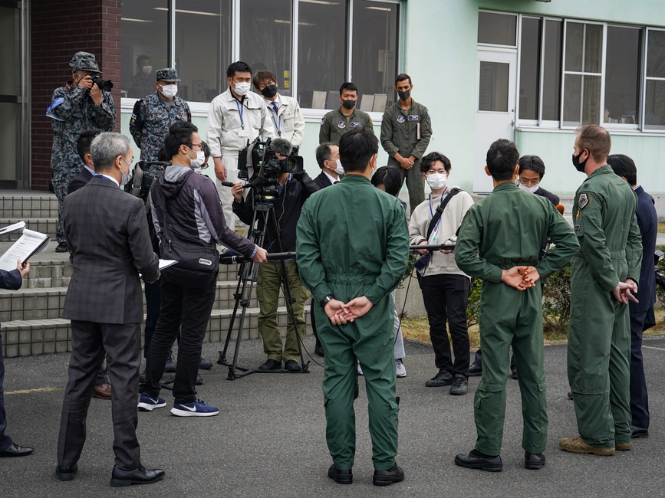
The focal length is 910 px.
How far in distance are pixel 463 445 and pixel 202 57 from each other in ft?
27.5

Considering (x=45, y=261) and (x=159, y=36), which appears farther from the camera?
(x=159, y=36)

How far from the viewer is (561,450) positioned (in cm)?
591

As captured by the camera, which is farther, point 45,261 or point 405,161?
point 405,161

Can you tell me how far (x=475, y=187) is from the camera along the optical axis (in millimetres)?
15610

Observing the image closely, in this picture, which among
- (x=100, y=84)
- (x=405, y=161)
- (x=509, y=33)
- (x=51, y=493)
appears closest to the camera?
(x=51, y=493)

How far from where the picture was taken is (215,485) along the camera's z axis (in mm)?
5151

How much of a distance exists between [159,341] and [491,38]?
35.3ft

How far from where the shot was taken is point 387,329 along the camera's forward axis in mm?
5202

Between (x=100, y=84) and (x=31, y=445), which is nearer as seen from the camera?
(x=31, y=445)

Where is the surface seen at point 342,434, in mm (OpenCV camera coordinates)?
(56, 1050, 5143)

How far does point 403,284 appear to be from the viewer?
1055cm

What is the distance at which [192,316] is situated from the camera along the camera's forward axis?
6471mm

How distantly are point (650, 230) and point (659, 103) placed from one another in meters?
12.3

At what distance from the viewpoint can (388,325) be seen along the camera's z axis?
17.1 ft

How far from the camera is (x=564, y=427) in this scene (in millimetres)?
6451

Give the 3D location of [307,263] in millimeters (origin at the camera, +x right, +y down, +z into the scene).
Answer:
(-144, 81, 5202)

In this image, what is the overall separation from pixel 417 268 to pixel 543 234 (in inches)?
84.7

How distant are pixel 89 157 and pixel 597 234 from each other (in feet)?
12.1

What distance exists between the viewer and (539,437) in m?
5.49

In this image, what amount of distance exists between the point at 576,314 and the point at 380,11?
950cm

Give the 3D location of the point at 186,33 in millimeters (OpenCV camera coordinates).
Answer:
(-2021, -2996, 12689)

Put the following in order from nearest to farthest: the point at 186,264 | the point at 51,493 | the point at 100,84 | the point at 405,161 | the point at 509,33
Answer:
1. the point at 51,493
2. the point at 186,264
3. the point at 100,84
4. the point at 405,161
5. the point at 509,33
